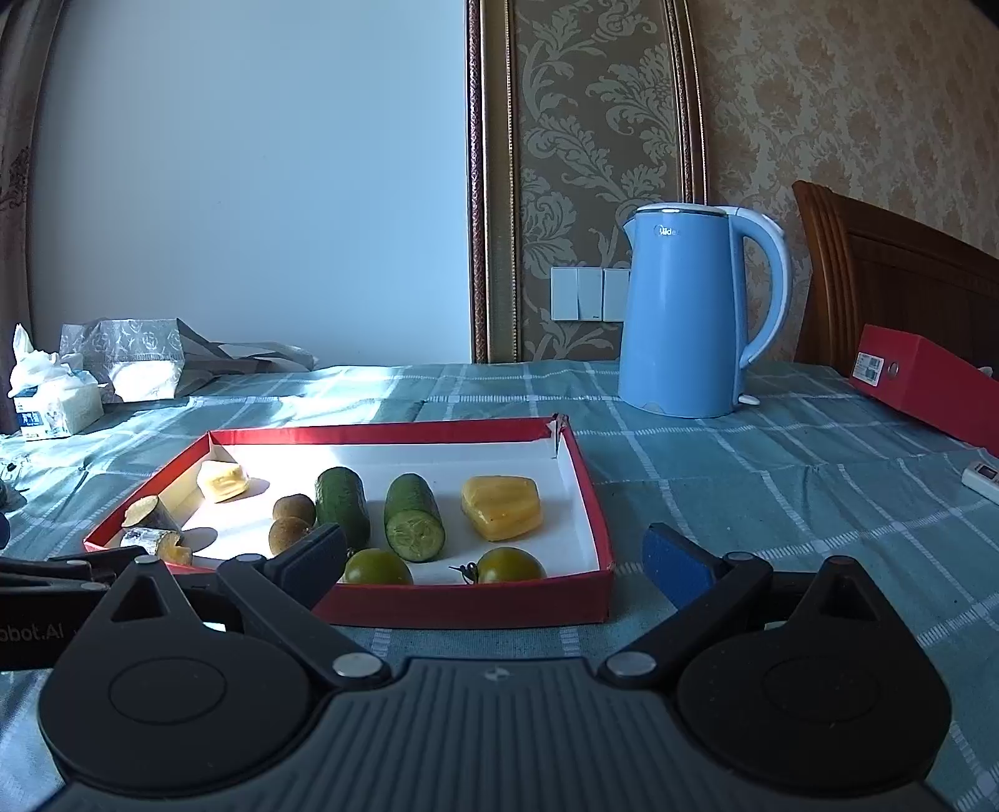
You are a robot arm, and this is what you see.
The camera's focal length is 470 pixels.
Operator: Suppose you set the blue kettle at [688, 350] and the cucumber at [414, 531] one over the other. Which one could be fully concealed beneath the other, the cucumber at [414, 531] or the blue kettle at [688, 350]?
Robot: the cucumber
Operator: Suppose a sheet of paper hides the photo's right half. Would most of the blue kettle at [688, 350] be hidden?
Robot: yes
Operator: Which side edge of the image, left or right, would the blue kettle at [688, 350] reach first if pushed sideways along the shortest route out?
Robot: right
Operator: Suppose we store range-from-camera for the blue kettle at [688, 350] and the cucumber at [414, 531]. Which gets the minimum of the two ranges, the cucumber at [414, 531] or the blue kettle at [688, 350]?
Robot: the cucumber
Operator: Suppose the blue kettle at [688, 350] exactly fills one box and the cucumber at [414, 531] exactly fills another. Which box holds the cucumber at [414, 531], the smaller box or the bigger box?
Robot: the smaller box
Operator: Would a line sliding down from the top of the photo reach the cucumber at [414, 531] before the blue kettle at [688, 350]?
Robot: no
